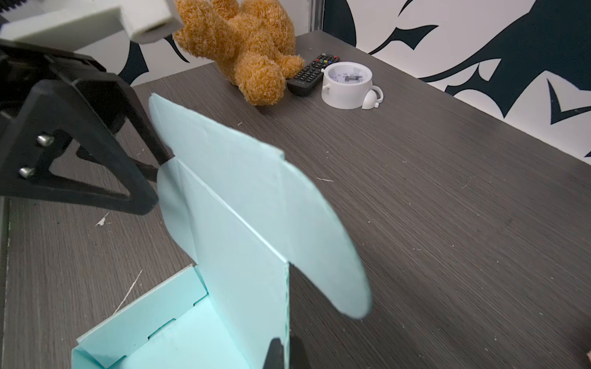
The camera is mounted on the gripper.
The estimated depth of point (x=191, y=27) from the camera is 37.9 centimeters.
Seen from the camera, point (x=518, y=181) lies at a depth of 36.6 centimeters.
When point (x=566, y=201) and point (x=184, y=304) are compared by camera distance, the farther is point (x=566, y=201).
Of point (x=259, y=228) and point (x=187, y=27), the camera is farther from point (x=187, y=27).
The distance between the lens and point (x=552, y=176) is 37.4 centimeters.
